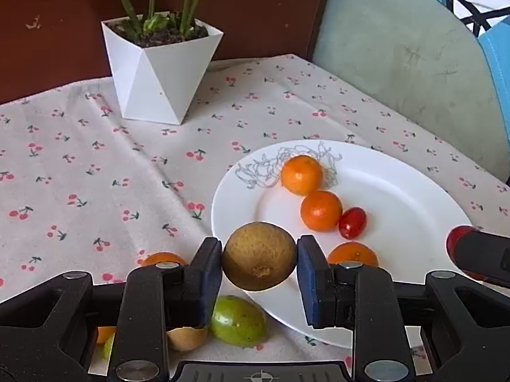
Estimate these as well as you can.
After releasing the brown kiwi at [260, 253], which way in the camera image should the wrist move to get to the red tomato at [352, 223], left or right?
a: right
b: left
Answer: a
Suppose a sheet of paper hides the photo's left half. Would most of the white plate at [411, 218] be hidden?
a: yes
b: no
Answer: b
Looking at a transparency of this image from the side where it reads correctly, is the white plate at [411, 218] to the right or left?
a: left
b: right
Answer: b
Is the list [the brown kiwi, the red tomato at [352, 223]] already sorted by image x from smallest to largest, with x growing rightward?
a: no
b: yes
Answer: b
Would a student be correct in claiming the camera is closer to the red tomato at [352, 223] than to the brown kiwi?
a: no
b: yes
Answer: a
